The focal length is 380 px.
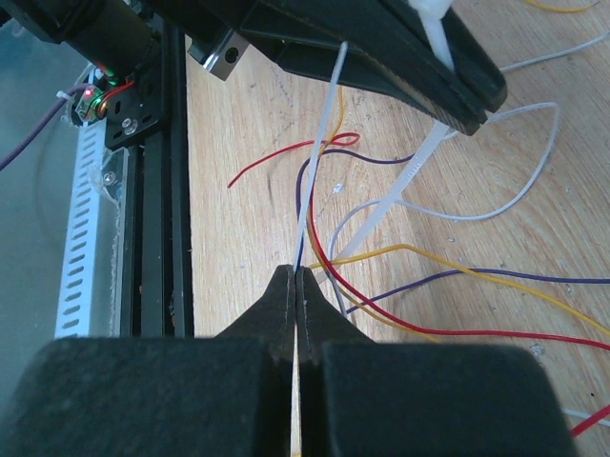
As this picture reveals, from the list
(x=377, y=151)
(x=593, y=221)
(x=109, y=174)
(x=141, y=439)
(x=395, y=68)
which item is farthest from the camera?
(x=109, y=174)

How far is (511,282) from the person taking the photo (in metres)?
0.18

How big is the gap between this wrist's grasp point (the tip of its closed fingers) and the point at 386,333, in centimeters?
7.3

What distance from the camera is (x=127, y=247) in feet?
0.95

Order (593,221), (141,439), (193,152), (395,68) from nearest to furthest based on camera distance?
(141,439)
(395,68)
(593,221)
(193,152)

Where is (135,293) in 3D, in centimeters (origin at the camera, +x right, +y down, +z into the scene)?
(-12.6, 4.6, 27.3)

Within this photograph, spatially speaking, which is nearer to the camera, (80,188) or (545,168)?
(545,168)

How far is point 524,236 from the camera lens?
180 mm

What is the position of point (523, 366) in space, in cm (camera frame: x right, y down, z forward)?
(1.9, 1.2, 3.3)

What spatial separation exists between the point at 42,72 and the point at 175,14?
1.537 feet

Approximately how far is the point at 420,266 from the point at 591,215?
0.264 feet

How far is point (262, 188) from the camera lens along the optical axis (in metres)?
0.26

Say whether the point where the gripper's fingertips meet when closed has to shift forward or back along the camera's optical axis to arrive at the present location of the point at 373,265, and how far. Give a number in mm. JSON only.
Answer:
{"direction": "forward", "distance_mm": 59}

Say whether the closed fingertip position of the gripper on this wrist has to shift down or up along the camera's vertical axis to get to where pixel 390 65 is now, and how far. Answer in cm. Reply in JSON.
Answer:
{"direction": "up", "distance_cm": 5.8}

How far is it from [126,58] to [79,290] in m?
0.21

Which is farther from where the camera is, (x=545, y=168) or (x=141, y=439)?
(x=545, y=168)

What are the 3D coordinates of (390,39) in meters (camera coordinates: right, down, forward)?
(0.019, -0.045, 0.086)

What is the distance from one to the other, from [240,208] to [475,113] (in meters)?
0.19

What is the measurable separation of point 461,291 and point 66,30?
35.9cm

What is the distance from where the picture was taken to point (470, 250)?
0.619 ft

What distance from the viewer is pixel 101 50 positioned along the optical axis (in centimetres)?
32.9

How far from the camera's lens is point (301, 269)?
13.7 centimetres

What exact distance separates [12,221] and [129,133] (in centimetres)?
17.2

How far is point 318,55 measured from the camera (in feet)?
0.42

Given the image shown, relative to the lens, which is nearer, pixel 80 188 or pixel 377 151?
pixel 377 151

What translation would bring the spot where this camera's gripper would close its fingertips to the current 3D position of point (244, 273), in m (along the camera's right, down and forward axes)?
(-0.035, 0.010, 0.093)

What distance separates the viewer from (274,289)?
0.11m
